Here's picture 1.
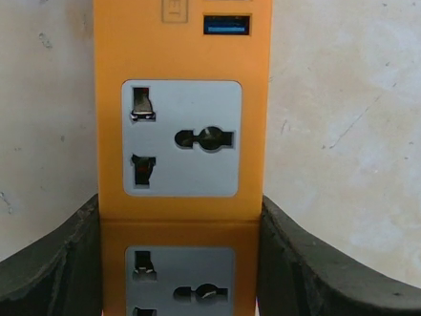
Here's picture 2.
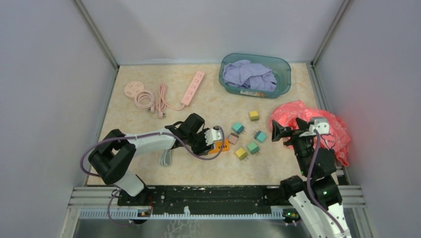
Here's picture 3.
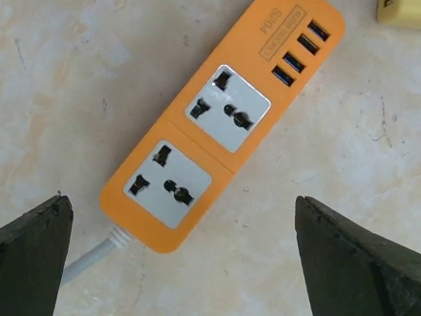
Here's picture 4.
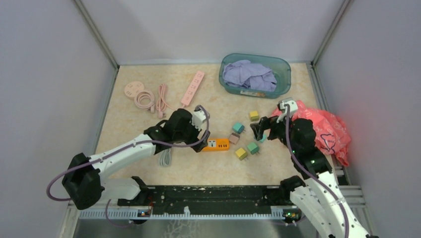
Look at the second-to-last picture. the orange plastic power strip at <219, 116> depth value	8.3 inches.
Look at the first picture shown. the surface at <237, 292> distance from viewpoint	5.0 inches.
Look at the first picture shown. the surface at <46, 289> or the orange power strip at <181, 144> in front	The surface at <46, 289>.
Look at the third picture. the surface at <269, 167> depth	10.0 inches.
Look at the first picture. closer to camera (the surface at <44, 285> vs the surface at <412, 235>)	The surface at <44, 285>.
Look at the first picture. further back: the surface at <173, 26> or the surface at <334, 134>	The surface at <334, 134>.
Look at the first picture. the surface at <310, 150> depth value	6.0 inches.
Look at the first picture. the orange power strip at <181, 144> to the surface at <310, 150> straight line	2.3 inches.
